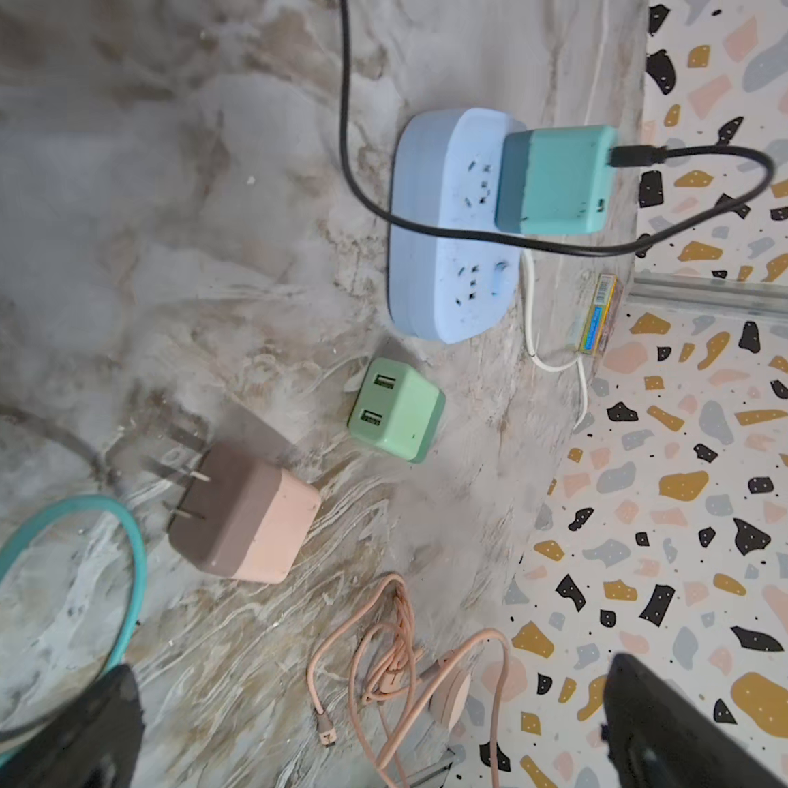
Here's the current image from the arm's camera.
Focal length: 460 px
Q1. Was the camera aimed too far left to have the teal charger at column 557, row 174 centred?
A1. yes

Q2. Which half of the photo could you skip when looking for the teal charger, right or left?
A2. left

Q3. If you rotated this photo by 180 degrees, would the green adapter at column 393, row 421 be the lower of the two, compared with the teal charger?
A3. no

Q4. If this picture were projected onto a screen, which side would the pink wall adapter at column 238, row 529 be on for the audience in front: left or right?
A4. left

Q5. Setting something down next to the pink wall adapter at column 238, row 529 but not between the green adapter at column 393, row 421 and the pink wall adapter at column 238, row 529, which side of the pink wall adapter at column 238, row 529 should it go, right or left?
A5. left

